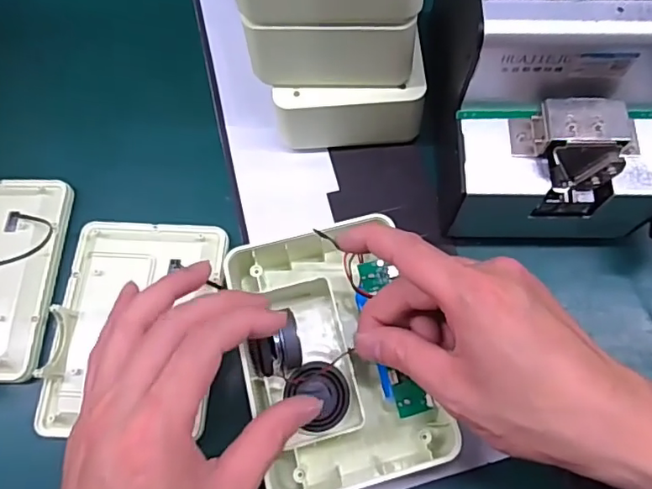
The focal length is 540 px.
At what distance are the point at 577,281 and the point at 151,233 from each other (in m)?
0.292

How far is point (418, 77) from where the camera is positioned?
34.7cm

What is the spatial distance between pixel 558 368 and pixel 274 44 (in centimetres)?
23.1

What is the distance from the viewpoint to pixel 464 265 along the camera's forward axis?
24.8cm

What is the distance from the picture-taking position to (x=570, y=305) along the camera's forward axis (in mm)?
358

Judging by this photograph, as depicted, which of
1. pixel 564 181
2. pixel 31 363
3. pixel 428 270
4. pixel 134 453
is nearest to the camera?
pixel 134 453

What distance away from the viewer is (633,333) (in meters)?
0.351

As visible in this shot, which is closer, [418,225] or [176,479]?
[176,479]

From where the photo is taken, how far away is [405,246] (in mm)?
263

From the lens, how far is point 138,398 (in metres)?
0.236

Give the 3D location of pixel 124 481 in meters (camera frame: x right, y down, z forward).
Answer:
(-0.077, 0.091, 0.221)

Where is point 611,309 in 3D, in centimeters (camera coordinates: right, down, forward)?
(19.2, 4.2, 35.8)

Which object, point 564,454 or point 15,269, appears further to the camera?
point 15,269

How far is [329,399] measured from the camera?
1.095ft

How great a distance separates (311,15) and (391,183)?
0.139m

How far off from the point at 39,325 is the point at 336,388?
0.194 m

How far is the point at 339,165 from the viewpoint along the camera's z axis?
15.35 inches

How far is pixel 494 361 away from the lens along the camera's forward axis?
0.755ft

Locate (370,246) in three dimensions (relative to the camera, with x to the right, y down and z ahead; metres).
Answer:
(0.024, 0.000, 0.279)

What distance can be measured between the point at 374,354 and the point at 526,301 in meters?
0.083

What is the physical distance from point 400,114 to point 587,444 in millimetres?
226

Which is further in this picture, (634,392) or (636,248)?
(636,248)

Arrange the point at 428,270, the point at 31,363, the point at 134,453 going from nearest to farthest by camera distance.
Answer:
the point at 134,453, the point at 428,270, the point at 31,363
